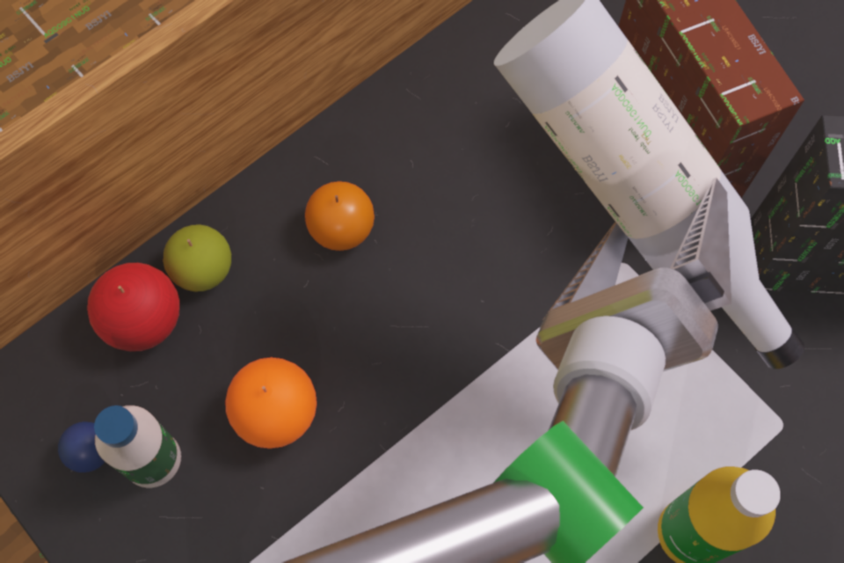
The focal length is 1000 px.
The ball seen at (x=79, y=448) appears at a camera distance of 0.837 m.
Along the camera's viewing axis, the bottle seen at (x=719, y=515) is 0.715 m out.
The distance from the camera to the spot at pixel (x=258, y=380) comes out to 0.831 m.
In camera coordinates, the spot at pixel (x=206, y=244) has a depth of 0.895 m.
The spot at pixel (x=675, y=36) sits 0.808 m from the camera.
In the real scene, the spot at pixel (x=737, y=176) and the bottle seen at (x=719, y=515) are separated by 0.307 m, point to point.
